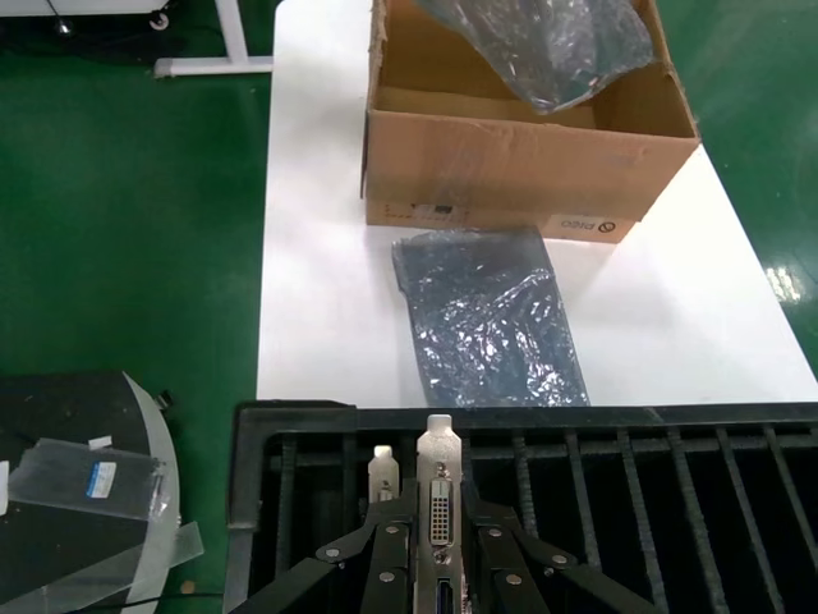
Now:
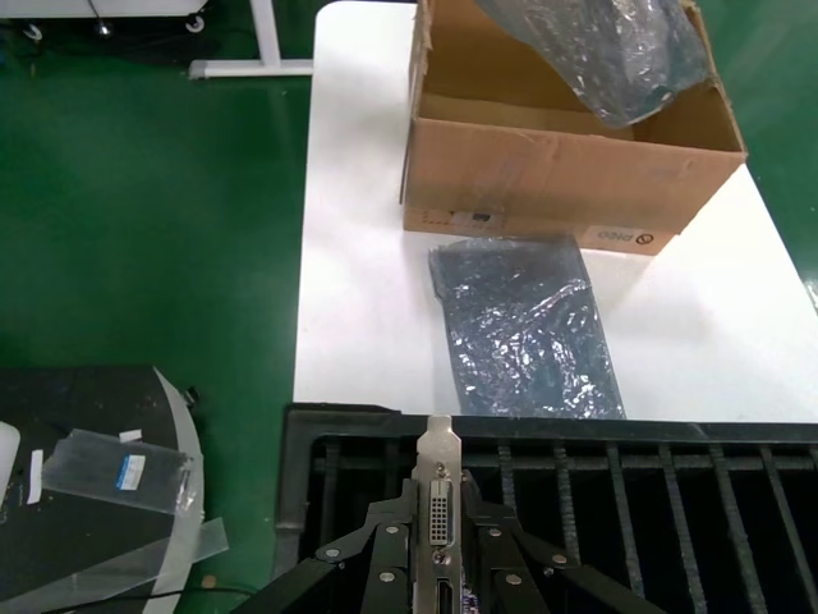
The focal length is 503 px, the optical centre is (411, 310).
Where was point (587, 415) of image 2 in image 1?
[551, 403]
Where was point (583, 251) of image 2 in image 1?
[546, 241]
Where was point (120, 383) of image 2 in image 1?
[89, 389]
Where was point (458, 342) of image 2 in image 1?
[422, 335]
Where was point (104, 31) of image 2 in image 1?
[64, 30]
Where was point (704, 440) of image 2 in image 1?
[661, 423]
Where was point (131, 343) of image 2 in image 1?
[101, 349]
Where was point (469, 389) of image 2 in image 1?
[434, 382]
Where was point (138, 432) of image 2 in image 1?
[108, 439]
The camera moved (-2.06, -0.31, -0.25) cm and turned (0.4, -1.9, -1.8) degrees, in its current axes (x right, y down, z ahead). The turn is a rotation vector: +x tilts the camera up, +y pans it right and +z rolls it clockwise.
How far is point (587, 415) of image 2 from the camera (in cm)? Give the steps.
Match in image 1: (551, 403)
Lens distortion: small
Without the rotation = (551, 403) rotated by (-0.4, 1.9, 1.8) degrees = (566, 412)
Parallax in x = 566 - 587 = -21 px
Pixels from centre = 566 - 411 = 155 px
Depth = (focal length · move right - pixels from centre · move ahead) / parallax = (503 · (-2.06) - 155 · (-0.25)) / (-21) = (-1036.18 - (-38.75)) / (-21) = -997.43 / (-21) = 47.5 cm
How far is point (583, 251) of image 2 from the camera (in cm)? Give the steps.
Match in image 1: (546, 241)
Lens distortion: small
Without the rotation = (546, 241) rotated by (-0.4, 1.9, 1.8) degrees = (566, 249)
Parallax in x = 566 - 583 = -17 px
Pixels from centre = 566 - 411 = 155 px
Depth = (focal length · move right - pixels from centre · move ahead) / parallax = (503 · (-2.06) - 155 · (-0.25)) / (-17) = (-1036.18 - (-38.75)) / (-17) = -997.43 / (-17) = 58.7 cm
